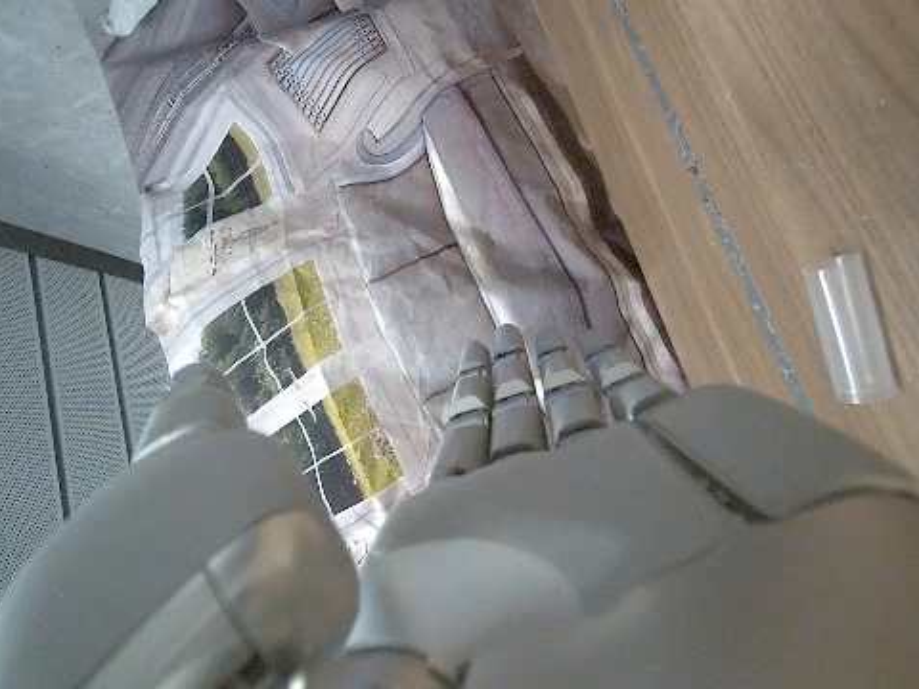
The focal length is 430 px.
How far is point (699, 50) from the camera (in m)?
0.260
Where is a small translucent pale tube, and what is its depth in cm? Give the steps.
Location: (851, 328)
Edge pixels: (831, 259), (870, 403)
Size in the image = √((870 − 831)² + (403 − 259)²) = 149 px
Actual size ≈ 6.6 cm
Depth = focal length × actual size ÷ size in the image = 430 × 6.6 ÷ 149 = 19.0 cm
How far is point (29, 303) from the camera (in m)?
1.226
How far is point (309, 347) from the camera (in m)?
0.612
